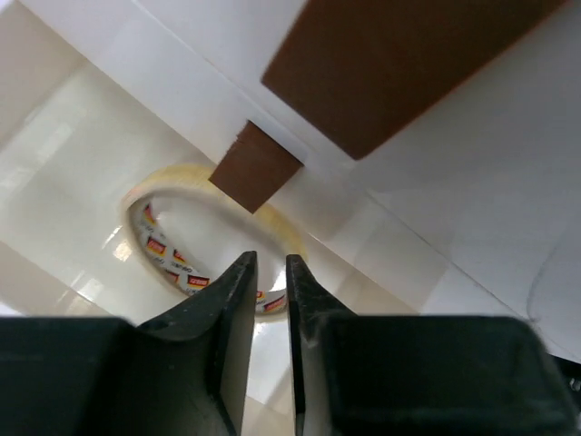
What's the camera depth reading for the point at <396, 191> in centimeters? Just the number. -> 9
what depth is the point at <15, 221> at
Measure in centimeters. Just the number. -> 20
Tell me the distance from the camera to the point at <268, 376>. Measure in centimeters. Just the number. -> 23
How far from the point at <15, 221> is the point at <268, 376> in centimeters? Just the number. -> 18
Straight-line distance, the point at <111, 123> to the point at <237, 296> in centimeters? Just the number. -> 17
How much distance separates the camera from the point at <111, 123> in centimeters? Just the number. -> 22
depth from camera for the point at <237, 296>
Measure in centimeters. Just the number. -> 10
